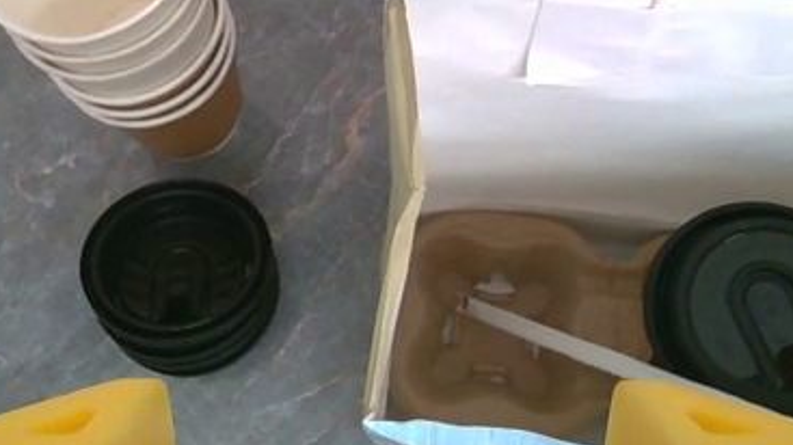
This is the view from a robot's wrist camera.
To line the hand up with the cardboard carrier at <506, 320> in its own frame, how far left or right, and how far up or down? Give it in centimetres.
5.6 cm right, 19.3 cm down
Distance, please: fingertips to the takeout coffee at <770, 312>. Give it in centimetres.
Approximately 26.9 cm
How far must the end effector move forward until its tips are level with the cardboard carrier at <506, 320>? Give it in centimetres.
Approximately 24.6 cm
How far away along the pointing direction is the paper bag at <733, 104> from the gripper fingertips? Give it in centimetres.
Approximately 18.4 cm
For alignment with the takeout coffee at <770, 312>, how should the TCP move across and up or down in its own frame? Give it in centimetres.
14.3 cm right, 13.5 cm down
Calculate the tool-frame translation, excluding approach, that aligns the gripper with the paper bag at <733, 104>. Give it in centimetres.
11.4 cm right, 5.0 cm down
